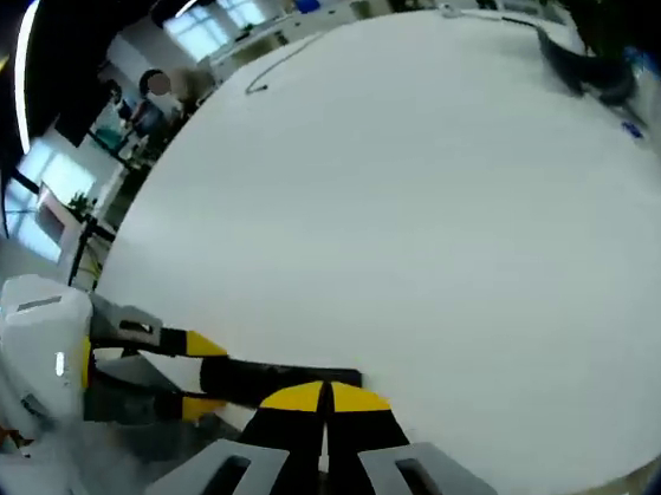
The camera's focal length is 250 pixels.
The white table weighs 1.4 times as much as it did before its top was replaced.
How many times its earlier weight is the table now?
The table is now 1.4 times its earlier weight.
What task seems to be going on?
Two grippers seem to be handling a dark, bar-shaped object at a white table.
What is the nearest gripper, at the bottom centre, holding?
Nothing that can be seen.
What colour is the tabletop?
The tabletop is white.
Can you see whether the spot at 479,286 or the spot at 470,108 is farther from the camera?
the spot at 470,108
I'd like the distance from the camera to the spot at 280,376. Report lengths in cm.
approx. 15 cm
